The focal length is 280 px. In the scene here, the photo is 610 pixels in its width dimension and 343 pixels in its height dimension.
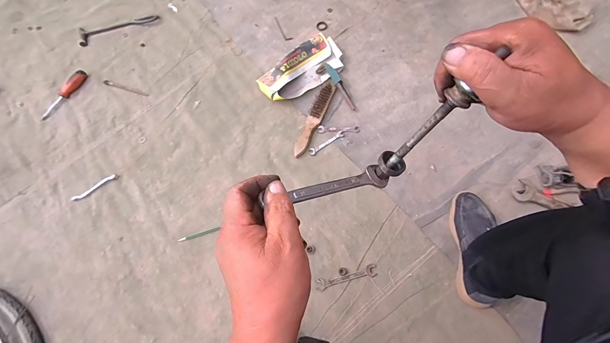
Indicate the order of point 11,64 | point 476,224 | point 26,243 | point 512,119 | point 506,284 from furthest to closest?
point 11,64 → point 26,243 → point 476,224 → point 506,284 → point 512,119

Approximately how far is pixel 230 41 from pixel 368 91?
503 mm

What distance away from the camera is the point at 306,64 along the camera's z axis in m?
0.900

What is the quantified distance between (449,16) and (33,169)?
1420 millimetres

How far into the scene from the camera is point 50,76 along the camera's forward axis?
3.174 ft

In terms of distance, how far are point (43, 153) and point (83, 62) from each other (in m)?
0.325

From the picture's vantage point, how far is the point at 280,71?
86.2 centimetres

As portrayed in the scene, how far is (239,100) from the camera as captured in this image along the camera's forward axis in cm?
90.3

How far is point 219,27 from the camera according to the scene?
995 millimetres

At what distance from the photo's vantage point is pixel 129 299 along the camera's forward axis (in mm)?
742

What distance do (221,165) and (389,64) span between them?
60.5 centimetres

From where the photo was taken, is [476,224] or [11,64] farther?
[11,64]

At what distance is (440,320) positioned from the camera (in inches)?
26.41

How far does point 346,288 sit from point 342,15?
0.880 meters

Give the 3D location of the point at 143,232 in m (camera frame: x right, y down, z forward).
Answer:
(-0.449, 0.169, 0.788)

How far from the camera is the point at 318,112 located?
0.852m

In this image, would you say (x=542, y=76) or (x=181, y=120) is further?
(x=181, y=120)

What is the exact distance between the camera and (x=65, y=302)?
29.49 inches

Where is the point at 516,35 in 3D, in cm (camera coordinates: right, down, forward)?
(14.6, -9.4, 19.5)

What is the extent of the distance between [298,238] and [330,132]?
653 mm

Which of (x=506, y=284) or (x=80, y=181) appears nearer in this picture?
(x=506, y=284)

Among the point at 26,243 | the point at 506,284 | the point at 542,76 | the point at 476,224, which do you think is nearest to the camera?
the point at 542,76

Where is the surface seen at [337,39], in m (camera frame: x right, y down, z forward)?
(0.110, -0.445, 0.947)
